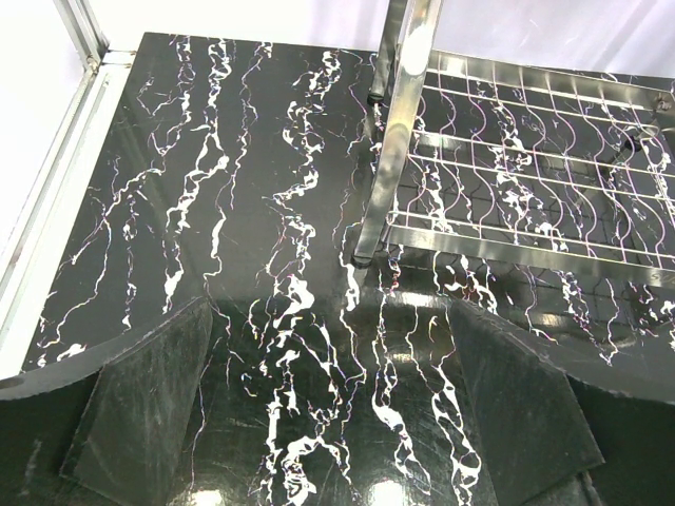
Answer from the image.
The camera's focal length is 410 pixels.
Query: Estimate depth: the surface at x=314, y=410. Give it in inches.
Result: ~14.1 in
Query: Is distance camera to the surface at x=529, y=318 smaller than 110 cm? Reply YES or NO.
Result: YES
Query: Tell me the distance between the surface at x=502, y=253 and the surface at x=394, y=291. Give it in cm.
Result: ~11.1 cm
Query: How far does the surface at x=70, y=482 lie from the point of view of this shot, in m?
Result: ~0.070 m
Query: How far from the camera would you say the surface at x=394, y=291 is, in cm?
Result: ~42.5 cm
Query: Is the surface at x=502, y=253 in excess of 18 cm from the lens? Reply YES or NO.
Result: YES
